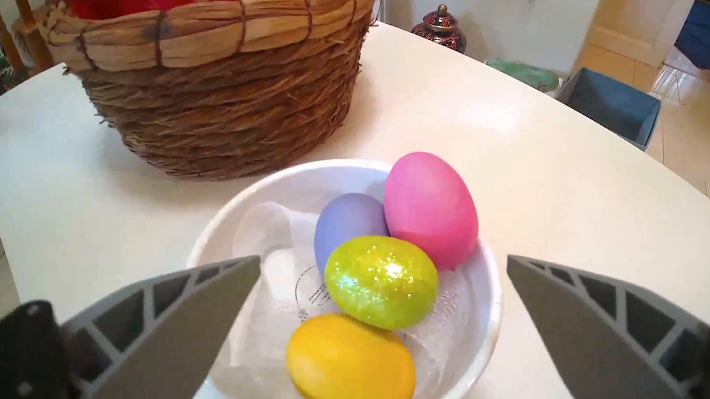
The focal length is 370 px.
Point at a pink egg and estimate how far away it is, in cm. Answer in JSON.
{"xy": [430, 210], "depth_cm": 15.6}
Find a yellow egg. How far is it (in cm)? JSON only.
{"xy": [351, 367], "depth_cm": 13.0}
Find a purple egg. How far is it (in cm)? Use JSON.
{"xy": [355, 215], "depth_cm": 17.6}
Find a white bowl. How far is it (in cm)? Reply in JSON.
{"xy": [307, 186], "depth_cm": 20.7}
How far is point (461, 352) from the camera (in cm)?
14.3
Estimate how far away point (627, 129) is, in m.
1.387
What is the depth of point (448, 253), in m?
0.154
